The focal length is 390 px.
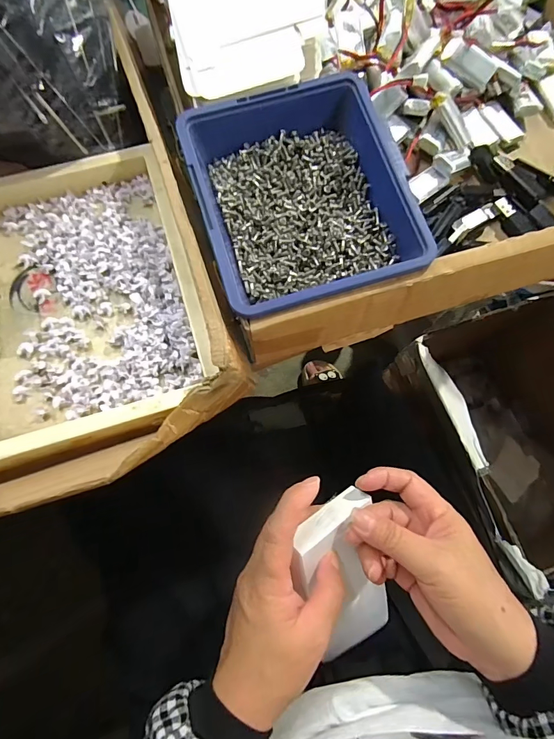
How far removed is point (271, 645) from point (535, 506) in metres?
0.686

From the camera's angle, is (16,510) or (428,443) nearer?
(16,510)

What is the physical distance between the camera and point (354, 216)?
254 millimetres

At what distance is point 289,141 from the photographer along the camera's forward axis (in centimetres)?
26.0

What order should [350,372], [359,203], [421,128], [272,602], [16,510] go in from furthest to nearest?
[350,372]
[421,128]
[359,203]
[272,602]
[16,510]

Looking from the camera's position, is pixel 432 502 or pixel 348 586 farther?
pixel 348 586

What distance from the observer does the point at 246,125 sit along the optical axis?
252mm

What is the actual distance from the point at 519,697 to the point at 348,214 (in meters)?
0.315

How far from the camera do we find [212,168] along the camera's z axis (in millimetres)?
257

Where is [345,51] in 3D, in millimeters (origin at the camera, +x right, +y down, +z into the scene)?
(51, -234, 284)

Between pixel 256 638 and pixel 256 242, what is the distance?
0.794ft

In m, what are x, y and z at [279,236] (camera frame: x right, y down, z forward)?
(0.001, -0.086, 0.251)

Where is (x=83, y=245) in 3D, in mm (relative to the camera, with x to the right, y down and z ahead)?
(-136, -87, 271)

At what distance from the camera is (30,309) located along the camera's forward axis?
0.862 ft

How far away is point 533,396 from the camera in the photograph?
79.2cm

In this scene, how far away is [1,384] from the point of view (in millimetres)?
246

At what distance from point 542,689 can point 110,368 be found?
1.033 ft

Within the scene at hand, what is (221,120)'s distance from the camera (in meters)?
0.245

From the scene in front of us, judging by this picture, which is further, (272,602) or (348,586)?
(348,586)

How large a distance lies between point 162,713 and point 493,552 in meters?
0.619

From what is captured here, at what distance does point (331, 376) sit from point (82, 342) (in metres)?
0.755

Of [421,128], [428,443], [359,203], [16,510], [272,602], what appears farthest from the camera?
[428,443]

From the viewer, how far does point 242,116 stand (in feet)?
0.810
